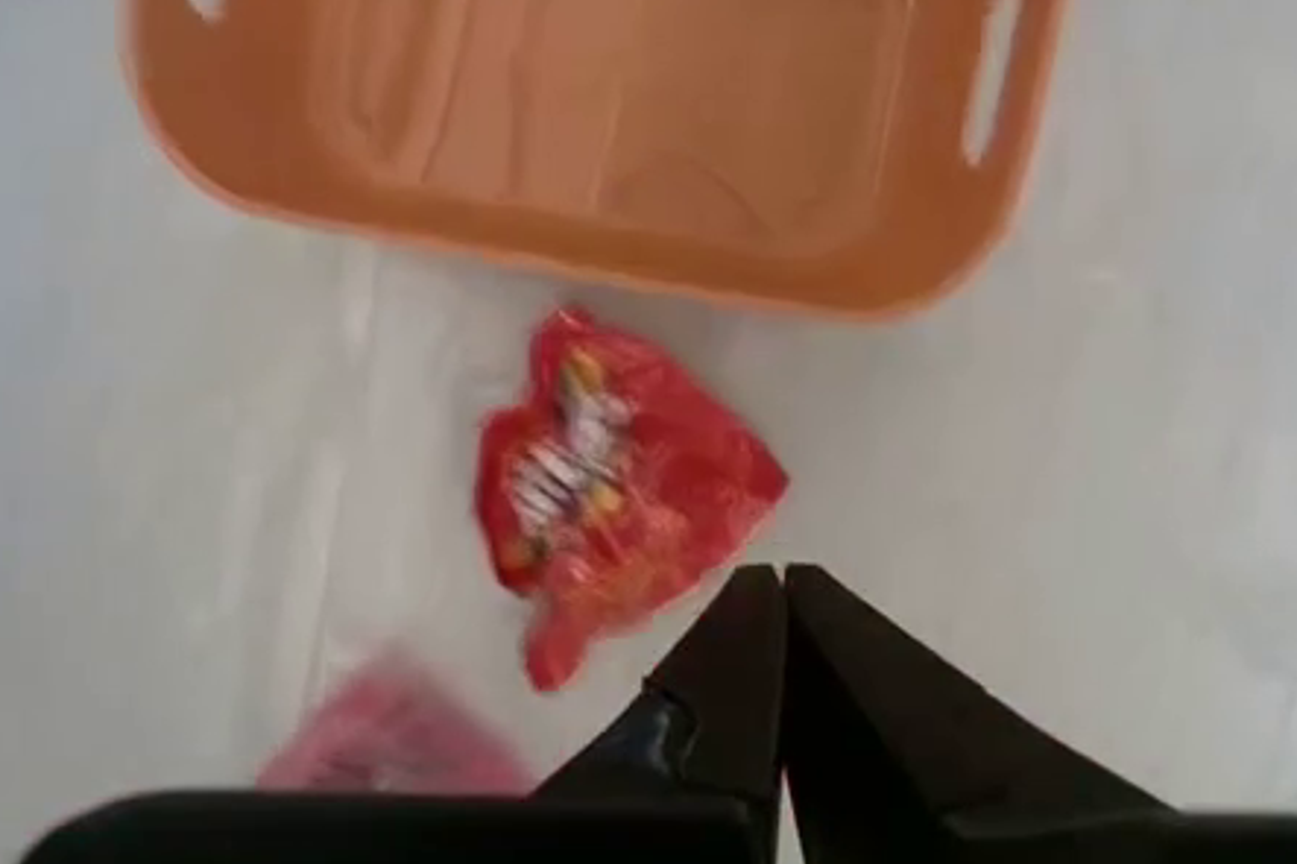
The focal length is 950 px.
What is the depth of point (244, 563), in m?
0.231
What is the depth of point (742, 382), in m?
0.229
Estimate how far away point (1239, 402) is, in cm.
23.4
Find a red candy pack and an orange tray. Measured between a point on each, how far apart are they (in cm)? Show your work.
Red candy pack: at (630, 481), depth ≈ 20.9 cm
Orange tray: at (674, 101), depth ≈ 21.4 cm
Gap in the image plane ≈ 8.6 cm
Depth gap = 21.4 − 20.9 = 0.5 cm
Straight-line distance = √(gap in the image plane² + depth gap²) = √(8.6² + 0.5²) = 8.6 cm
